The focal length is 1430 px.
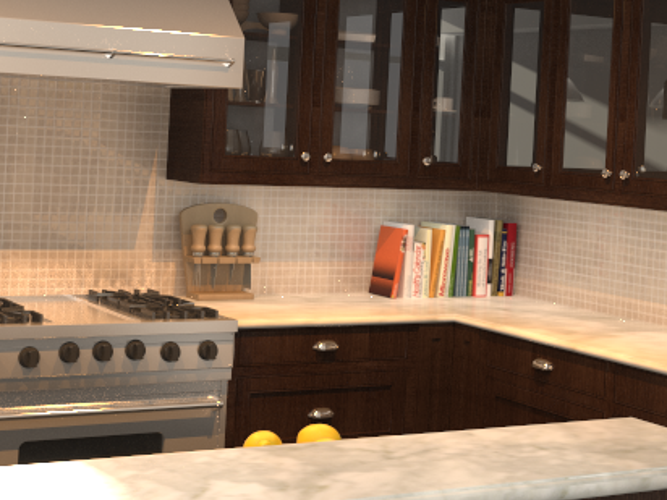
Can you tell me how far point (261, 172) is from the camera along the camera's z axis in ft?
16.7

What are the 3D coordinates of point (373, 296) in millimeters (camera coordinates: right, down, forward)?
(155, 179, 5577)

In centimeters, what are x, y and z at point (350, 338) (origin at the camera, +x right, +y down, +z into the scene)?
(6, 31, 499)

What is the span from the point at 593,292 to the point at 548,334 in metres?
0.75

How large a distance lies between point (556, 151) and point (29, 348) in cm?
202

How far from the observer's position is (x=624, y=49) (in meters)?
4.85

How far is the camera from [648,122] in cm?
476

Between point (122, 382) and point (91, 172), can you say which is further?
point (91, 172)

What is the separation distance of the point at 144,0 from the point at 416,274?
1.64m

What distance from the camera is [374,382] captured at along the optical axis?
506 centimetres

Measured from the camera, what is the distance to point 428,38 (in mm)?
5389

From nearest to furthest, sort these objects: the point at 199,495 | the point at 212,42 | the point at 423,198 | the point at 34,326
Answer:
the point at 199,495 → the point at 34,326 → the point at 212,42 → the point at 423,198

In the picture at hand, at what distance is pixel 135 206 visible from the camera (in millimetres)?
5186

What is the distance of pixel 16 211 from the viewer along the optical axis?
497 centimetres

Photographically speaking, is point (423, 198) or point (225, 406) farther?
point (423, 198)

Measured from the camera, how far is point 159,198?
5231 mm

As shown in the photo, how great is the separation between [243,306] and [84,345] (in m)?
0.79

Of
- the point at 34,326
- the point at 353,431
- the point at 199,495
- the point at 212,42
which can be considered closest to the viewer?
the point at 199,495

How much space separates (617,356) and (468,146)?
4.51 ft

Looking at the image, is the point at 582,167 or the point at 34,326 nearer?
the point at 34,326

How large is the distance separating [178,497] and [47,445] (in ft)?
9.15

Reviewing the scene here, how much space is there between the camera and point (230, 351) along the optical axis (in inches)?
185

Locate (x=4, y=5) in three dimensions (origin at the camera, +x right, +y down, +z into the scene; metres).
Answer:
(-1.00, -0.74, 4.31)
